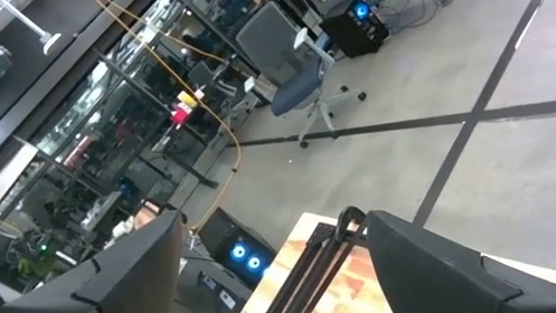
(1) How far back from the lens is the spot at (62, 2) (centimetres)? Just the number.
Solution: 411.4
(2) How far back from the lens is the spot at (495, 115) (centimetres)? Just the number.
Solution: 186.7
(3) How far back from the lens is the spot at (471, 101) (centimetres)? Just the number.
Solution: 206.0
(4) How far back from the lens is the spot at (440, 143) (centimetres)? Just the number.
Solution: 200.9
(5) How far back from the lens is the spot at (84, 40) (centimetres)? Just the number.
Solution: 423.7
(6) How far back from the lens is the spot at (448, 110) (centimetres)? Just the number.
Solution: 215.5
